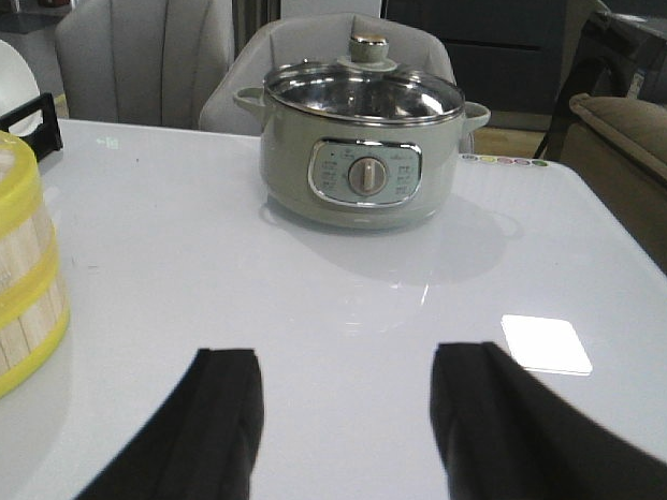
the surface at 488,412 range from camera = 3.6 inches
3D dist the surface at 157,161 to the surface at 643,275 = 25.1 inches
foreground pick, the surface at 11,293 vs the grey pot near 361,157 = The surface at 11,293
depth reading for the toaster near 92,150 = Toaster not visible
